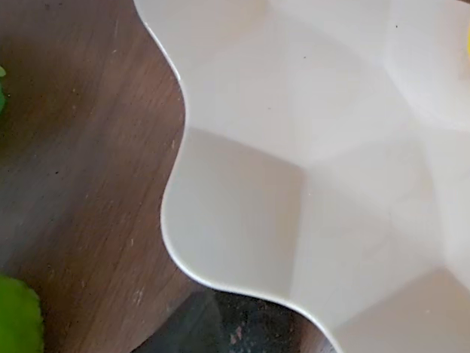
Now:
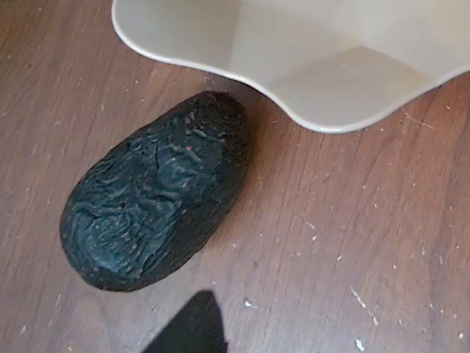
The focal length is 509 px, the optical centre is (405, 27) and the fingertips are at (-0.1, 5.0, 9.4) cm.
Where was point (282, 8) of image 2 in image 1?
[353, 194]
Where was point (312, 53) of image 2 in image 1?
[386, 277]
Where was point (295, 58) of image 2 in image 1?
[366, 286]
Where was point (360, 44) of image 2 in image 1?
[441, 265]
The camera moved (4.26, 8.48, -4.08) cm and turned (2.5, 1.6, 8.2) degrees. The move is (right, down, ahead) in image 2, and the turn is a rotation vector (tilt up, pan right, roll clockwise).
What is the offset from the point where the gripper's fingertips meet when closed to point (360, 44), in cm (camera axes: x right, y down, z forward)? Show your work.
In image 1: (441, 265)
Lens distortion: small
With the camera's turn undone = (441, 265) rotated by (-2.5, -1.6, -8.2) degrees = (463, 285)
Disparity in y = 285 - 44 = 241 px
Pixels from centre = 285 - 27 = 258 px
Depth = (focal length * move down - pixels from centre * move ahead) / disparity = (509 * 8.48 - 258 * (-4.08)) / 241 = (4316.32 - (-1052.64)) / 241 = 5368.96 / 241 = 22.3 cm
Right of the camera = (x - centre x) * depth / focal length = (360 - 405) * 22.3 / 509 = -2.0 cm
Down from the camera = (y - centre y) * depth / focal length = (44 - 27) * 22.3 / 509 = 0.7 cm
From the fingertips = (right, down, depth) - fingertips = (-2.0, 0.7, 22.3) - (-0.1, 5.0, 9.4) = (-1.9, -4.3, 12.9) cm
Would the fingertips close on that exact spot? no
